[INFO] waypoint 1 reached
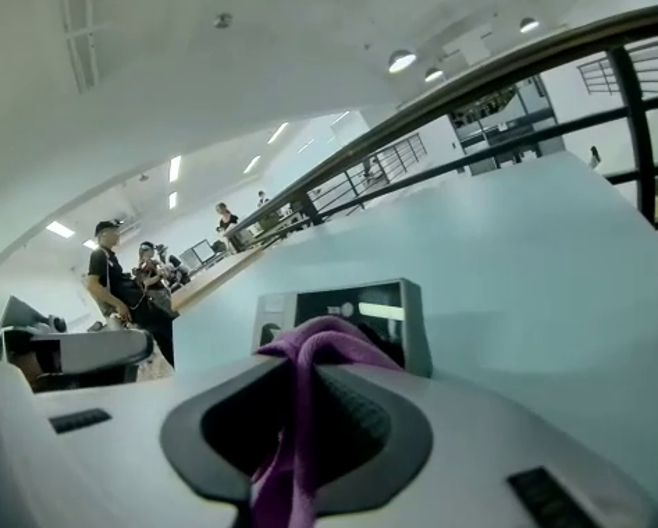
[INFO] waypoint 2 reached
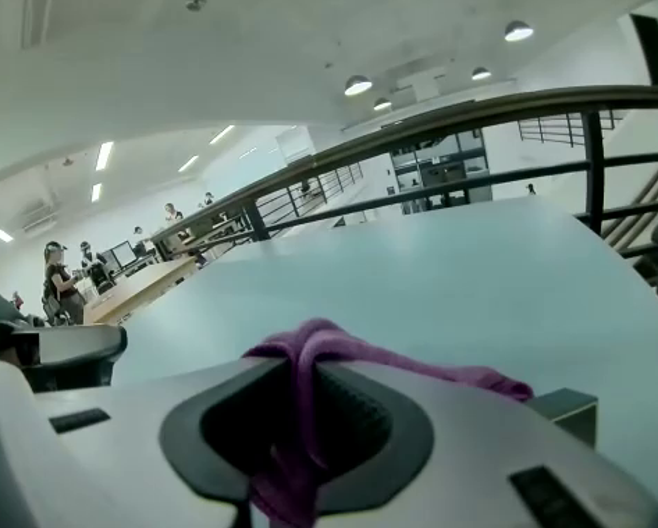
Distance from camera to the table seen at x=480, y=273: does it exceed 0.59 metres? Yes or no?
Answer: No.
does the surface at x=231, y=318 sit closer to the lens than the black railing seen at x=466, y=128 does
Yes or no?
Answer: Yes.
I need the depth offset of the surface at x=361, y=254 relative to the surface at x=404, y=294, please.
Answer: 0.18 metres.
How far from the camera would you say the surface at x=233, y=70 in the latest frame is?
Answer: 2.06 metres.
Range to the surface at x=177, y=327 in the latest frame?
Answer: 0.43 metres.
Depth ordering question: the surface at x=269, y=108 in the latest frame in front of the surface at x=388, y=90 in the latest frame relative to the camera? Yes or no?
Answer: Yes.
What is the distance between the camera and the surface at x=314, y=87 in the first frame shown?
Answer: 2.95 metres.
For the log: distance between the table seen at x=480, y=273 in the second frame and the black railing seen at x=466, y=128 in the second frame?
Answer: 0.49 metres.
